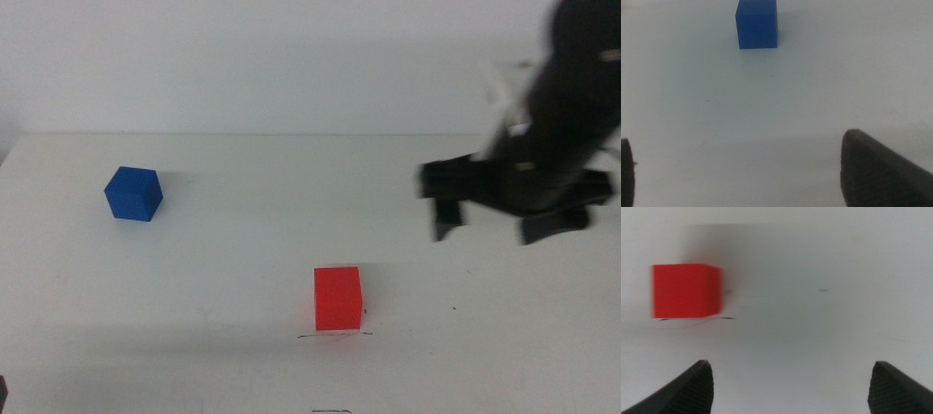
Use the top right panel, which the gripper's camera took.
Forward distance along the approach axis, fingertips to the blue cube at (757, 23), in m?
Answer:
0.302 meters
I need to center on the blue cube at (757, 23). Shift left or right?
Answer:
Right
